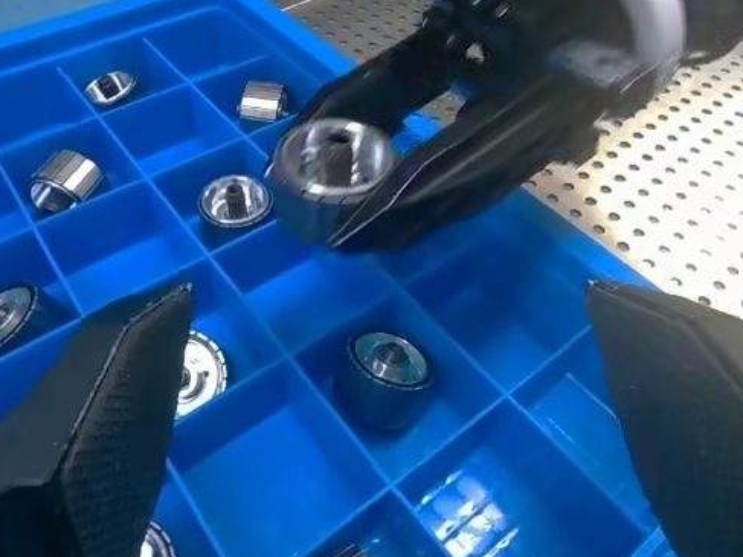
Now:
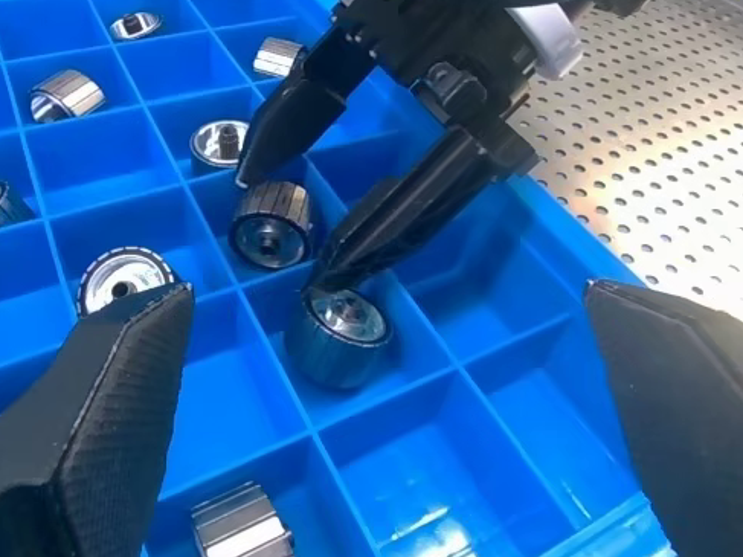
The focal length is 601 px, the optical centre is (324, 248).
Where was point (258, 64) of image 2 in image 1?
[245, 112]
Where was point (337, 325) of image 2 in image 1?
[385, 372]
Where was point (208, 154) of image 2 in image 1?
[216, 214]
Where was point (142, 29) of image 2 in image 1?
[119, 91]
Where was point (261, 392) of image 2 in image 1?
[326, 449]
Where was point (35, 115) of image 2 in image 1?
[37, 203]
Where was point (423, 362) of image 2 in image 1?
[473, 396]
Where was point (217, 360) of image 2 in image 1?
[275, 424]
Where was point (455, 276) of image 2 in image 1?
[475, 297]
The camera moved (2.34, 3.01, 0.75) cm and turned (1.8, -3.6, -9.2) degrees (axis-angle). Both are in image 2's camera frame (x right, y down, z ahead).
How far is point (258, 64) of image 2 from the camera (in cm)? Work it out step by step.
In image 1: (245, 112)
Lens distortion: small
Without the rotation = (245, 112) rotated by (-1.8, 3.6, 9.2) degrees = (304, 125)
Shift in y = 125 - 64 = 61 px
Pixels from centre = 125 - 248 = -123 px
Depth = (focal length · move down - pixels from centre · move ahead) / shift = (601 · 3.01 - (-123) · 0.75) / 61 = (1809.01 - (-92.25)) / 61 = 1901.26 / 61 = 31.2 cm
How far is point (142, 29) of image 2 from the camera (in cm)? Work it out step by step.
In image 1: (119, 91)
Lens distortion: small
Without the rotation = (119, 91) rotated by (-1.8, 3.6, 9.2) degrees = (187, 87)
Shift in y = 87 - 29 = 58 px
Pixels from centre = 87 - 248 = -161 px
Depth = (focal length · move down - pixels from centre · move ahead) / shift = (601 · 3.01 - (-161) · 0.75) / 58 = (1809.01 - (-120.75)) / 58 = 1929.76 / 58 = 33.3 cm
